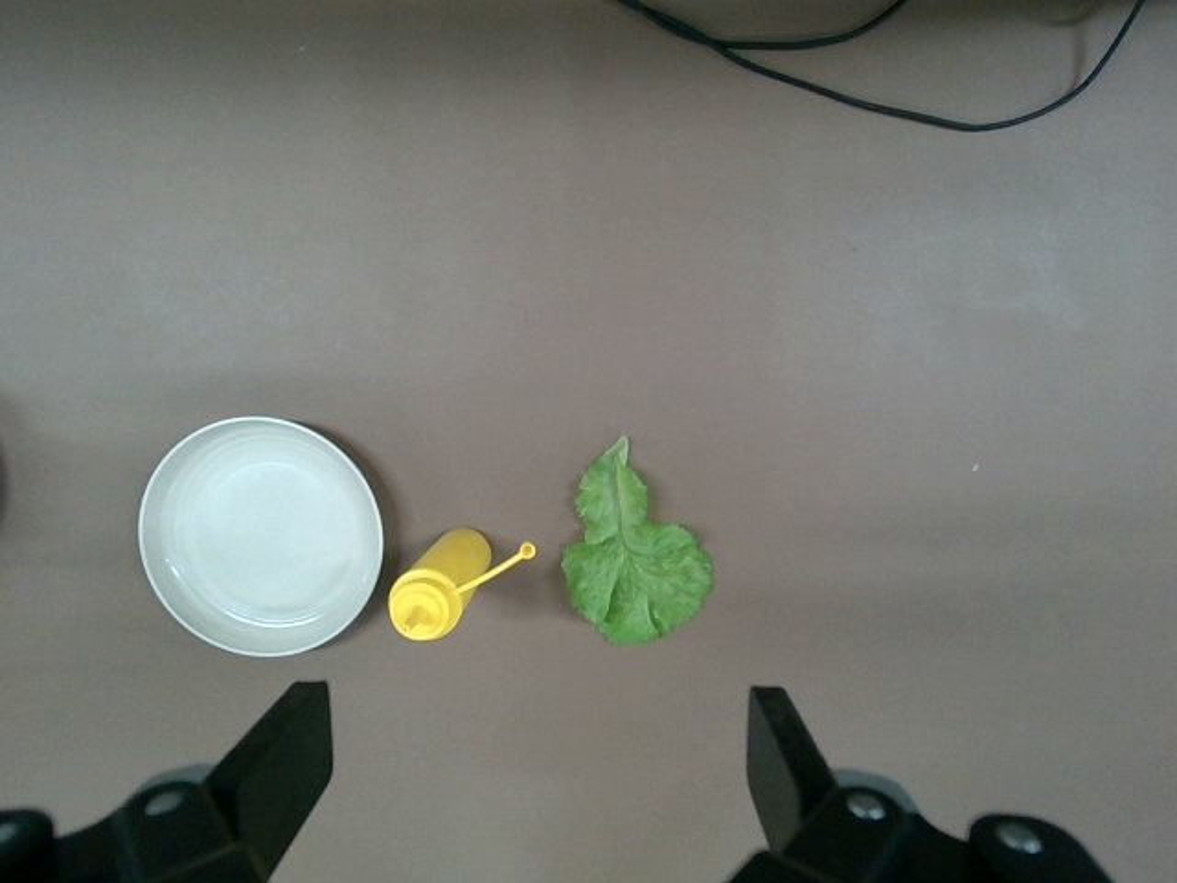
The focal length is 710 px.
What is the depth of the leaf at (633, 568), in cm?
60.3
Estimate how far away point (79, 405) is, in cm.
58.8
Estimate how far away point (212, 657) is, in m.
0.61
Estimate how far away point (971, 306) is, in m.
0.58
